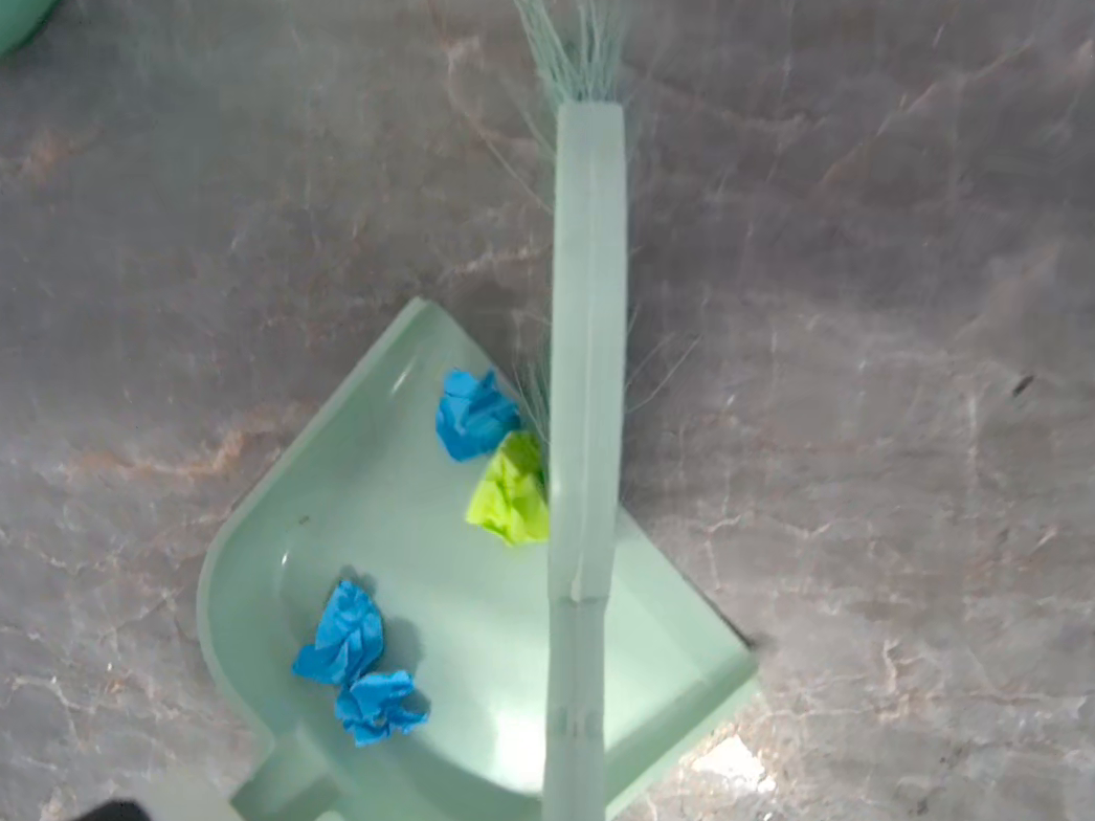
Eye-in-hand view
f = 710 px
Prompt: Which way should the gripper drift, right or left, to bump into the dustpan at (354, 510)?
[1] left [2] right
Response: 1

Prompt: Would rotating the camera to the right push the dustpan further from the centre of view?
[1] yes [2] no
Response: 1

